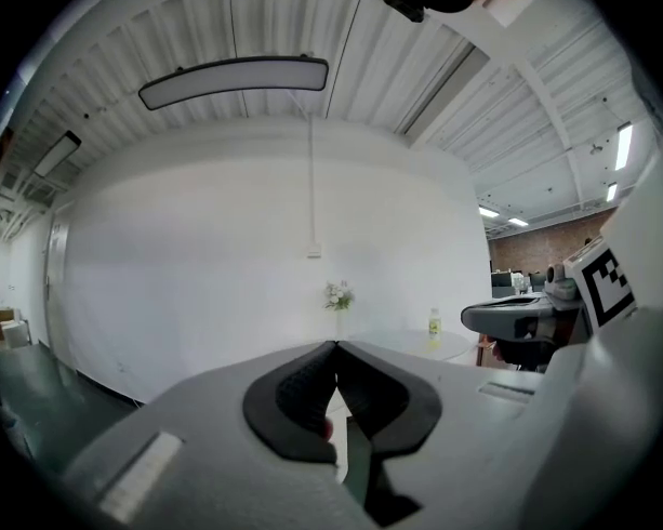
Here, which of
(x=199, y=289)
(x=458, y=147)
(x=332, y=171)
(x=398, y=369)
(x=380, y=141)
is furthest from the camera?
(x=458, y=147)

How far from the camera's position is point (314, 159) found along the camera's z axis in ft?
3.596

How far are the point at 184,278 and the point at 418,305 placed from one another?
1.617 metres

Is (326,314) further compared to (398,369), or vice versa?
(326,314)

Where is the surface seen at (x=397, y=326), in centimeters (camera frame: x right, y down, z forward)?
(46.3, 43.2, 106.0)

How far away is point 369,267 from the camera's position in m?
1.072

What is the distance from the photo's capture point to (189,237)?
0.869 meters

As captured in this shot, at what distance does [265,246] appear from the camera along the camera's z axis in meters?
0.965

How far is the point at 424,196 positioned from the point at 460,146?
108.7 centimetres

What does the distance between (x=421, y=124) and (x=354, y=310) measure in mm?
1752

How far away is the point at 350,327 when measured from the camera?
3.293 feet

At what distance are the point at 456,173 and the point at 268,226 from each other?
6.679 feet

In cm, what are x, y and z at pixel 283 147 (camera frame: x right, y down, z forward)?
(-36.7, -89.7, 106.3)

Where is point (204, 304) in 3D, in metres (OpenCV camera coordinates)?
(-0.780, 0.244, 0.850)

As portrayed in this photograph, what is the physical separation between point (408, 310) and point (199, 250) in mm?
1471

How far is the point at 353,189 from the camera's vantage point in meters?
1.123

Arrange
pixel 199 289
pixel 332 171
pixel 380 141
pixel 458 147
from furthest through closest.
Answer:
pixel 458 147 > pixel 380 141 > pixel 332 171 > pixel 199 289

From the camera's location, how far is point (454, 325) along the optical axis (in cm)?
115.5

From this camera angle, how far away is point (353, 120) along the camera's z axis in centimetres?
121.7

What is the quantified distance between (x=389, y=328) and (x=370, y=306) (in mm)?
219

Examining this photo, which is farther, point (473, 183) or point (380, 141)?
point (473, 183)

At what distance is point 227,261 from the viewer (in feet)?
2.980

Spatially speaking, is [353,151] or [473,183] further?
[473,183]
